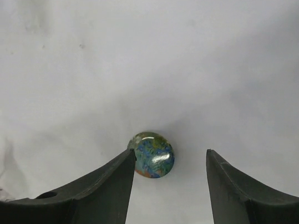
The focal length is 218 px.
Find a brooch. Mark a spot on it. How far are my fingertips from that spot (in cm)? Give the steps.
Where the fingertips would meet: at (169, 155), depth: about 14.9 cm
Brooch: at (151, 154), depth: about 18.8 cm
Ahead = object depth - fingertip depth = 18.8 - 14.9 = 3.9 cm
Right of the fingertips: about -1.8 cm
Down from the fingertips: about 0.4 cm
Total distance = sqrt(ahead^2 + right^2 + down^2) = sqrt(3.9^2 + (-1.8)^2 + 0.4^2) = 4.3 cm
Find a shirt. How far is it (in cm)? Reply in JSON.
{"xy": [222, 75], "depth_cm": 17.2}
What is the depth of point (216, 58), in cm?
17.0
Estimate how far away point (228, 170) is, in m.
0.104
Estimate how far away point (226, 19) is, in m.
0.163
